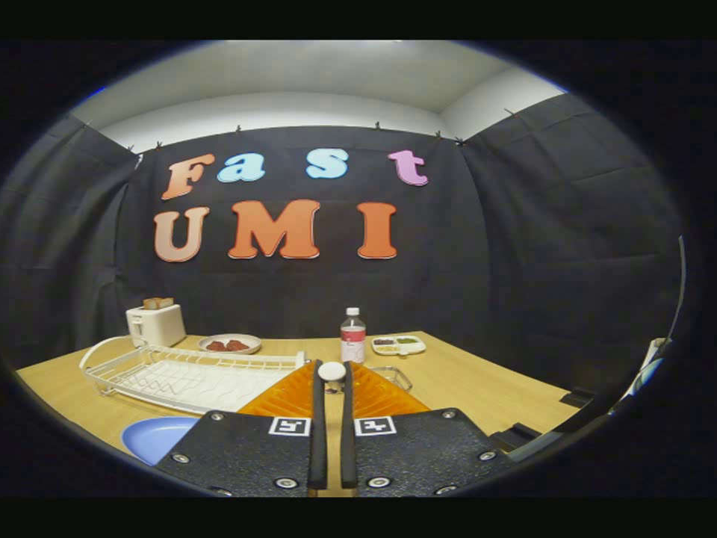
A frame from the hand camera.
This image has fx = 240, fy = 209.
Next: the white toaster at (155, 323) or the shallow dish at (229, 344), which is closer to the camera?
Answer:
The white toaster
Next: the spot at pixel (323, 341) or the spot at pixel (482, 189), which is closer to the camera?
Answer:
The spot at pixel (323, 341)
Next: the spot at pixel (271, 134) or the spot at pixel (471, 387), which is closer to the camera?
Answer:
The spot at pixel (471, 387)
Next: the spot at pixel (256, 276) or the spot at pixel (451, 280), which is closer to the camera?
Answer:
The spot at pixel (256, 276)
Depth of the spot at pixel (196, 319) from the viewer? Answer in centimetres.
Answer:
Approximately 77.7 cm
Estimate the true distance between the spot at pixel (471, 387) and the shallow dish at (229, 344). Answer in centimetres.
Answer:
Approximately 72.8 cm
